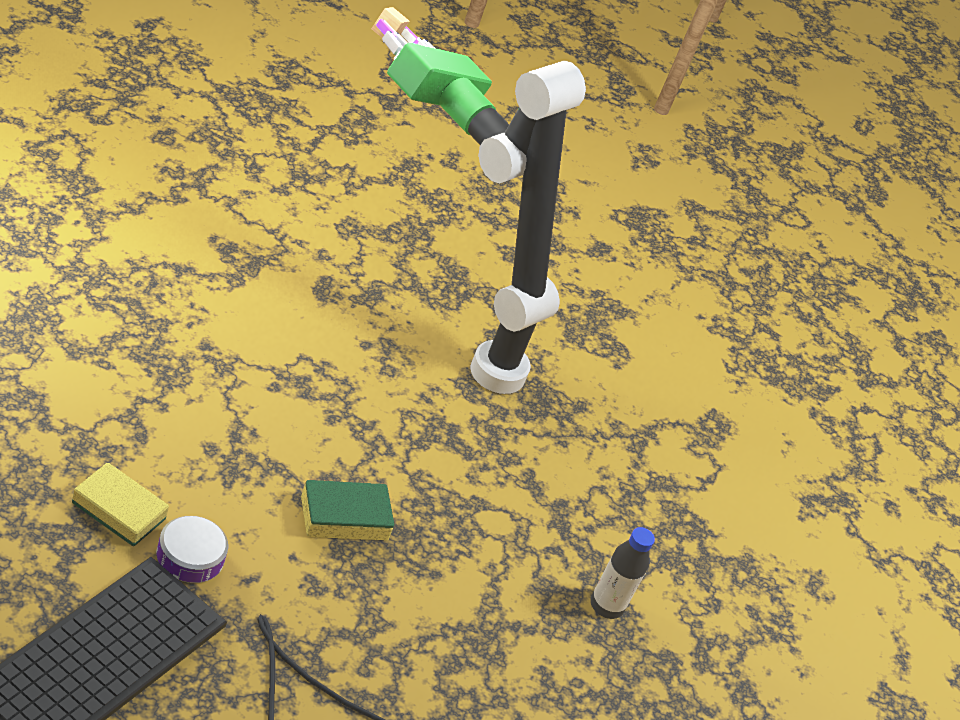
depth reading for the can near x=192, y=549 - 2.3 metres
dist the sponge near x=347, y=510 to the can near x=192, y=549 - 0.2 metres
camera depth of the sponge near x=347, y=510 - 2.4 metres
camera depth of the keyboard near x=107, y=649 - 2.1 metres
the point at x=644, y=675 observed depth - 2.4 metres
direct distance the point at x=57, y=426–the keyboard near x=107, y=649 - 0.4 metres
